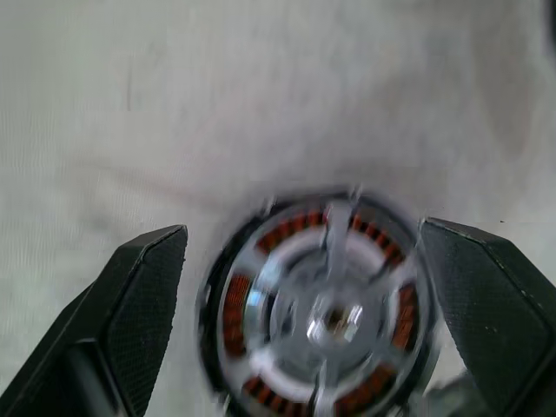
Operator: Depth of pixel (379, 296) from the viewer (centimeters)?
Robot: approx. 12.5cm
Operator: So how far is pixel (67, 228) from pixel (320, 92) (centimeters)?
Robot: approx. 11.8cm
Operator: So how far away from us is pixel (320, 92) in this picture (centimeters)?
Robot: approx. 15.5cm
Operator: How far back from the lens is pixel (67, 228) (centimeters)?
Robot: approx. 12.5cm
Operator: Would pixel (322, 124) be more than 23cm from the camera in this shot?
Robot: no
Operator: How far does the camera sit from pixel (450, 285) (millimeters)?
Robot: approx. 86mm
